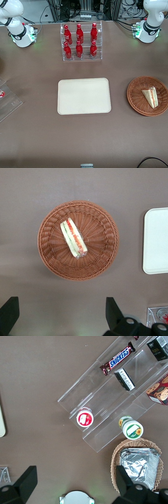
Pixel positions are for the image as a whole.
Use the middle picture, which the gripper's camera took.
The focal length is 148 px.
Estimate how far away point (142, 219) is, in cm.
56.9
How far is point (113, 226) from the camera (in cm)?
51.6
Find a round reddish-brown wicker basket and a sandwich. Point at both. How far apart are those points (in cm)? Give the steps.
Round reddish-brown wicker basket: at (50, 257), depth ≈ 57.0 cm
Sandwich: at (74, 238), depth ≈ 48.3 cm
Gap across the image ≈ 11.1 cm
Depth gap = 57.0 - 48.3 = 8.7 cm
Total distance = √(gap across the image² + depth gap²) = √(11.1² + 8.7²) = 14.1 cm
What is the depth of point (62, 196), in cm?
54.3
